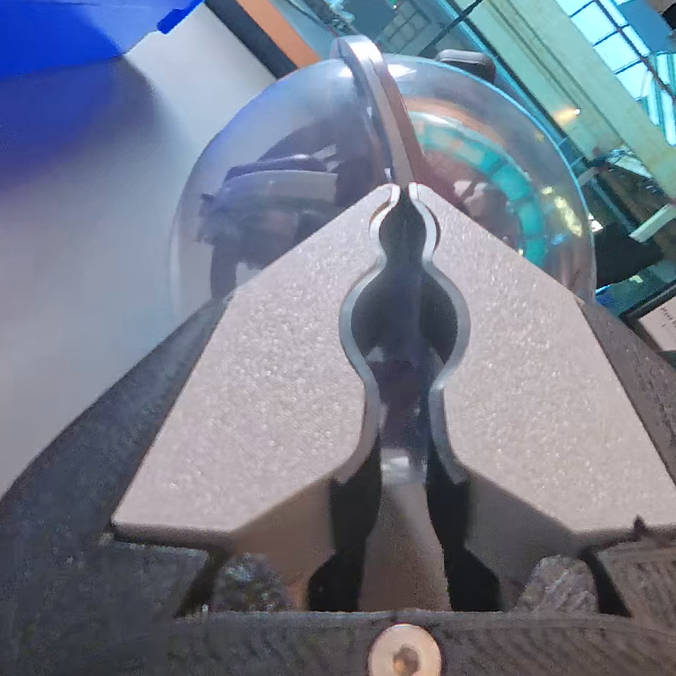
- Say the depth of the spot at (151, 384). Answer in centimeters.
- approximately 8.7 cm
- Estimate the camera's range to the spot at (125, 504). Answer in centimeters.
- approximately 7.3 cm
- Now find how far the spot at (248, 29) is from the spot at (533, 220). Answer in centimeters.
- approximately 78.6 cm
